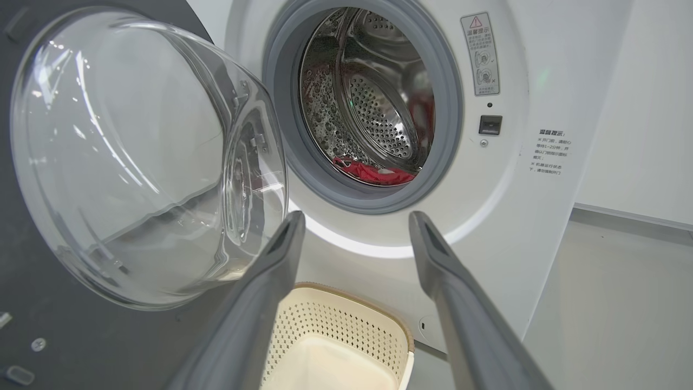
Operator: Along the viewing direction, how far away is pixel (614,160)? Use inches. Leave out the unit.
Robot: 25.9
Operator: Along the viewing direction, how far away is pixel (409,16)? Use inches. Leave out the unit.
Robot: 10.6
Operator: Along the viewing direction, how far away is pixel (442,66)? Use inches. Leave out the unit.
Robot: 10.8
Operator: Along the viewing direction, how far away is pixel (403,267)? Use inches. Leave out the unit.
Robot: 16.7
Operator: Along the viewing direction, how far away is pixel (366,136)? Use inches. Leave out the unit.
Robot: 30.3
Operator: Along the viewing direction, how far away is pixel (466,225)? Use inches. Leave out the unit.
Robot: 13.4
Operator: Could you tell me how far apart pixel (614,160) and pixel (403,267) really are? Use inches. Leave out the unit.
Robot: 26.8
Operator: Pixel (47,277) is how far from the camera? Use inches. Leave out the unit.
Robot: 5.6
